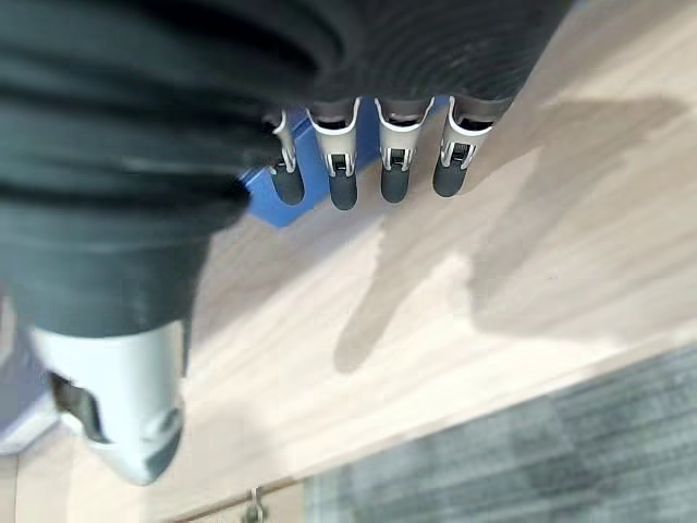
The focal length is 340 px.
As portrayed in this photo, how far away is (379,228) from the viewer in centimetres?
20.2

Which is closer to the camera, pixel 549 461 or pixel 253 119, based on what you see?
pixel 253 119

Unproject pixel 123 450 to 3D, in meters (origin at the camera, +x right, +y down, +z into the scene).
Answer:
(-0.057, 0.047, 0.094)

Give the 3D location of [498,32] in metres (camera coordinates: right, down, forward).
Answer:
(0.031, -0.046, 0.065)

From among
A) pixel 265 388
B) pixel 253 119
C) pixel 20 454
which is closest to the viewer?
pixel 253 119

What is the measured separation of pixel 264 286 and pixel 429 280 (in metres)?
0.12

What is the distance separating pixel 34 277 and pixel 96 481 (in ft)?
1.27

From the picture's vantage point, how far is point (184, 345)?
8.5 centimetres

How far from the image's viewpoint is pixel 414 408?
0.17 m

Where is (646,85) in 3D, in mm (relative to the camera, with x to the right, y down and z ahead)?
(132, -81, 142)

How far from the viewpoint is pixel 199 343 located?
0.28 m

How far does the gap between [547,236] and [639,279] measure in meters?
0.04

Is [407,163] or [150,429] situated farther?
[407,163]

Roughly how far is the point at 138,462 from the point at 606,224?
0.613 ft

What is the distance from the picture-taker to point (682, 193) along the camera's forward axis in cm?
12.8

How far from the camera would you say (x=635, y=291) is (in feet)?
0.43

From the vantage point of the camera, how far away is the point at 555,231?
0.490ft

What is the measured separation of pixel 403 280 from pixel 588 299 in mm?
80

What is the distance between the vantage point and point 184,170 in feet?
0.16

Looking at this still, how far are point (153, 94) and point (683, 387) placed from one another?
2.106ft

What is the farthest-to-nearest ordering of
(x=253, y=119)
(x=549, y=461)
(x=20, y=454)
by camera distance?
1. (x=549, y=461)
2. (x=20, y=454)
3. (x=253, y=119)

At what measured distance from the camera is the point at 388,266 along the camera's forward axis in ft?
0.63

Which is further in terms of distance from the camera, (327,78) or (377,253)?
(377,253)
